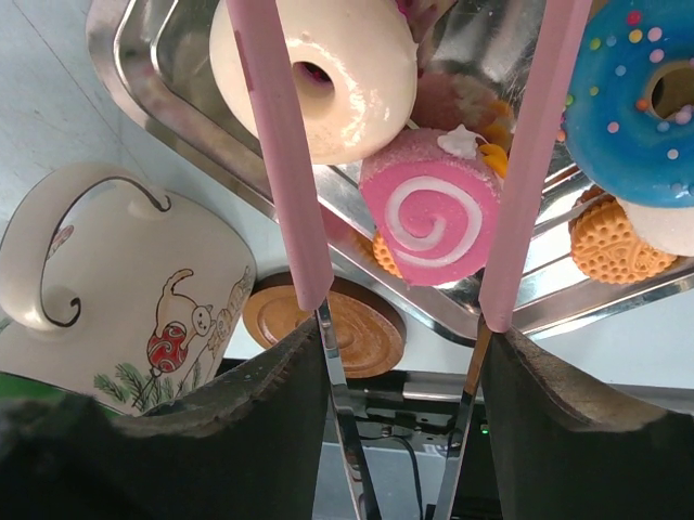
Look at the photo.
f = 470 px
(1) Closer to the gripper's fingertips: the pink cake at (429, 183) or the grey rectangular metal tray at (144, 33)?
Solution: The pink cake.
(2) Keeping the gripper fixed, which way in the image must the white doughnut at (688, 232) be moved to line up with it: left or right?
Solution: Left.
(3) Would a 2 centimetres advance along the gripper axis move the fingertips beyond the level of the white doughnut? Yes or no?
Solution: No.
